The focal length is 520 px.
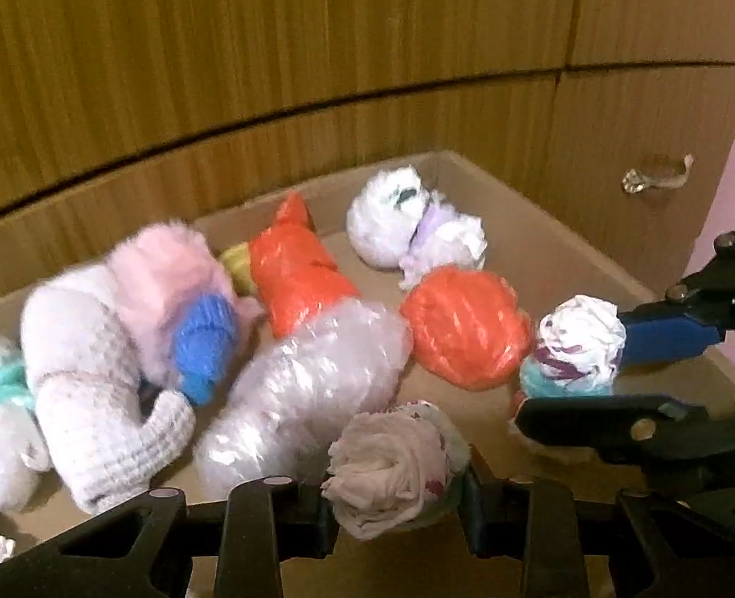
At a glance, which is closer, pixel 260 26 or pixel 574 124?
pixel 260 26

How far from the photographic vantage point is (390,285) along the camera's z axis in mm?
241

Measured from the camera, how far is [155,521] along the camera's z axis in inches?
3.10

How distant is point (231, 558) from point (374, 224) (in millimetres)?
187

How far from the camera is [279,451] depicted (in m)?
0.154

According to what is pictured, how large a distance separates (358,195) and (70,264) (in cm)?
14.4

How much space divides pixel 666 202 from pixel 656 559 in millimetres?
502

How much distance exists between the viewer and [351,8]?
20.5 cm

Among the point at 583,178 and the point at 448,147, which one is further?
the point at 583,178

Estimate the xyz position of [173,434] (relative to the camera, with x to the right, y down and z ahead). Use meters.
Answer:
(-0.066, 0.045, 0.163)

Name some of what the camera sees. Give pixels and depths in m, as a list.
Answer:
- white knitted roll (91,367): 0.170 m
- drawer handle (658,177): 0.409 m
- bubble-wrap roll (308,388): 0.164 m
- shallow cardboard box (544,245): 0.211 m

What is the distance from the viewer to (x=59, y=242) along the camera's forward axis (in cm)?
20.0

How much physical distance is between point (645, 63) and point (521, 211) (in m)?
0.222

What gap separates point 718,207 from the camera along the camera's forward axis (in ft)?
1.745

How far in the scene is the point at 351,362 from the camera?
17.1cm

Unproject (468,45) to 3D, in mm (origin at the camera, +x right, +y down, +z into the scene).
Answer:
(50, -133, 245)

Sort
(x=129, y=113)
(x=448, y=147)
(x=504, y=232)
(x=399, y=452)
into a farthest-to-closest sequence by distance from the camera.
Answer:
(x=448, y=147)
(x=504, y=232)
(x=129, y=113)
(x=399, y=452)

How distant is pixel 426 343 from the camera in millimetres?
202
